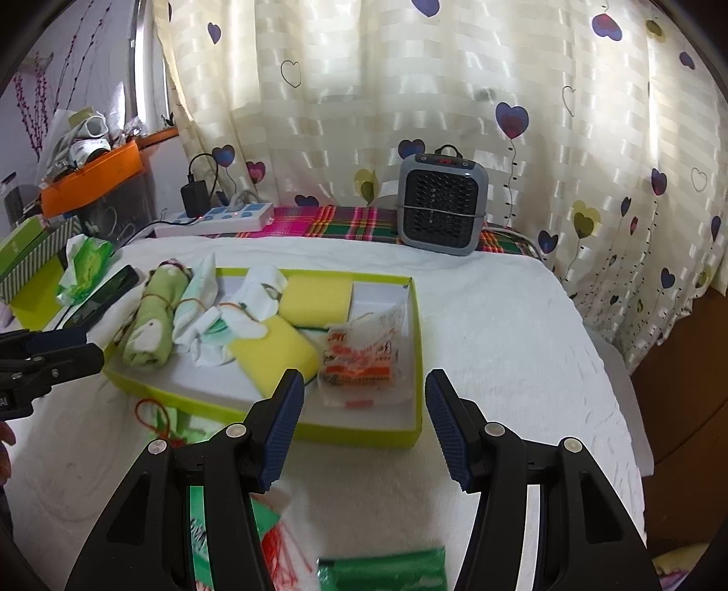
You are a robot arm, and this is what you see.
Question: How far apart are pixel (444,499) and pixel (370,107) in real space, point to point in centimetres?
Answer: 50.4 cm.

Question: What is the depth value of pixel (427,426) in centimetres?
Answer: 18.0 cm.

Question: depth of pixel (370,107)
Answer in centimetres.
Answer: 37.4 cm.

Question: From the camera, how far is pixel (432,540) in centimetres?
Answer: 11.8 cm.

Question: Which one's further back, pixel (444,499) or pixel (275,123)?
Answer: Pixel (275,123).

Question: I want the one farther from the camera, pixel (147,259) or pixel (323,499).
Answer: Pixel (147,259).

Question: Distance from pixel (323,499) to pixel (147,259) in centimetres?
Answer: 43.6 cm.

